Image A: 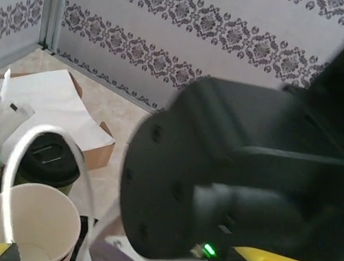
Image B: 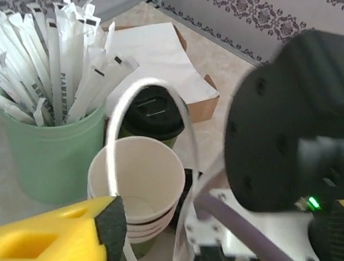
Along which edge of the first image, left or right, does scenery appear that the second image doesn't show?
right
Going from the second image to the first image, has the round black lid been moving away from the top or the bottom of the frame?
the top
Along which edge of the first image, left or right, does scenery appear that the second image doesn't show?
right
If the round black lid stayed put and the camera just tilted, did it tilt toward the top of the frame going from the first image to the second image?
no
